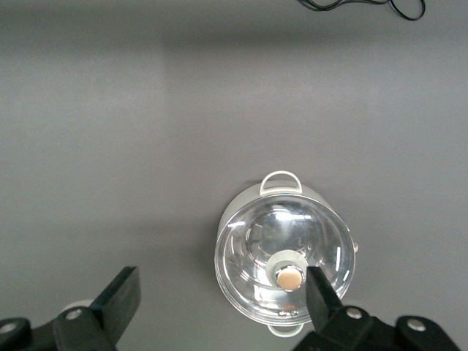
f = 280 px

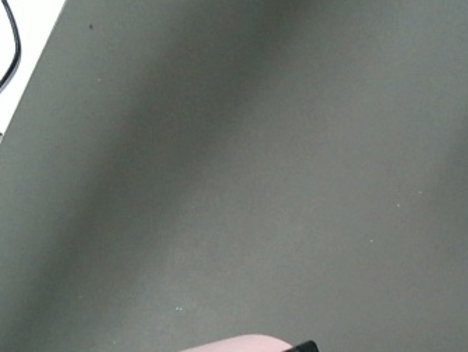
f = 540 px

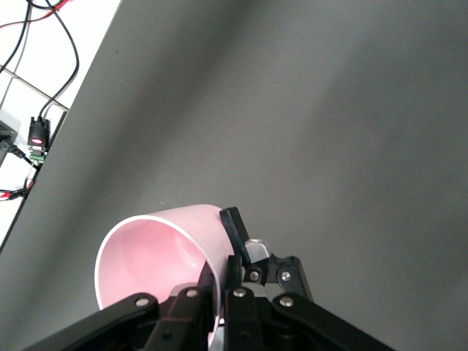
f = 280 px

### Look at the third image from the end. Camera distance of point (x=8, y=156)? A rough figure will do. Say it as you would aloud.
Twenty-four inches.

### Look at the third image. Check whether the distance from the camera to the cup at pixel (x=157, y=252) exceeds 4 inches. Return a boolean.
True

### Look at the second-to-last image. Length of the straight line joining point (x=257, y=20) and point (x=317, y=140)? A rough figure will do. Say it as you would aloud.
Five inches.

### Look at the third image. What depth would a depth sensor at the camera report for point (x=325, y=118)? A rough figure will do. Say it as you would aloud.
Nineteen inches.

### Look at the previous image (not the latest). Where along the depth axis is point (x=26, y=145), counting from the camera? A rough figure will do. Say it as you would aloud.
Twenty-three inches.

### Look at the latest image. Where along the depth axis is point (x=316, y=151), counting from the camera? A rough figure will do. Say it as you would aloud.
Twenty inches.

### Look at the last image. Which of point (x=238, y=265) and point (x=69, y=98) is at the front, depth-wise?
Point (x=238, y=265).

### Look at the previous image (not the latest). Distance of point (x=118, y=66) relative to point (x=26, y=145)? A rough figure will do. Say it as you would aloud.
Five inches.

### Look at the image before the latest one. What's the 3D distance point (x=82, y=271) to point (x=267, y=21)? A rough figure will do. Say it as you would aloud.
Twelve inches.

